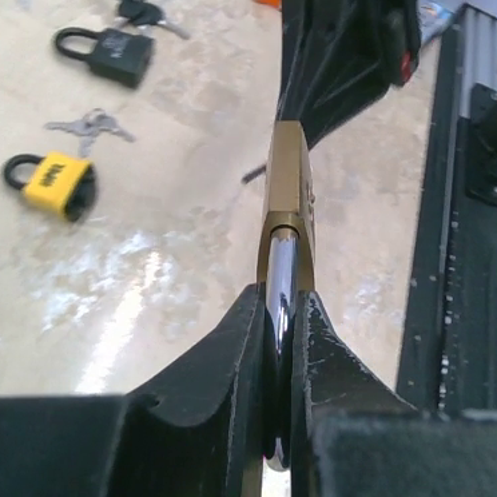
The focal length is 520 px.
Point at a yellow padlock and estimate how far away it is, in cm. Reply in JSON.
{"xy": [60, 187], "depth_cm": 39.3}
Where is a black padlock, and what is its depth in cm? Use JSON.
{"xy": [120, 56], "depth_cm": 48.8}
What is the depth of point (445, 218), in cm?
55.4
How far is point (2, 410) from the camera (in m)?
0.033
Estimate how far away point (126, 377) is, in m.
0.363
